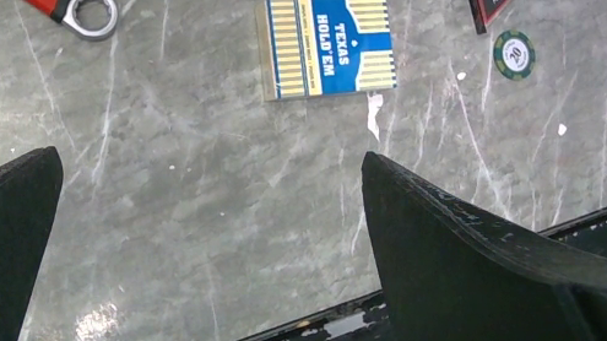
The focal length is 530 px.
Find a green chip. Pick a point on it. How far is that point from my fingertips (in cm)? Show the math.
Where the fingertips would meet: at (208, 163), depth ≈ 14.9 cm
Green chip: at (515, 49), depth ≈ 42.0 cm
Ahead = object depth - fingertip depth = 42.0 - 14.9 = 27.1 cm
Right of the fingertips ≈ 23.4 cm
Down from the fingertips ≈ -5.9 cm
Distance = sqrt(ahead^2 + right^2 + down^2) = sqrt(27.1^2 + 23.4^2 + (-5.9)^2) = 36.3 cm
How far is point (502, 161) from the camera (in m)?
0.410
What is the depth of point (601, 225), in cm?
43.3
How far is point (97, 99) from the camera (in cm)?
32.5
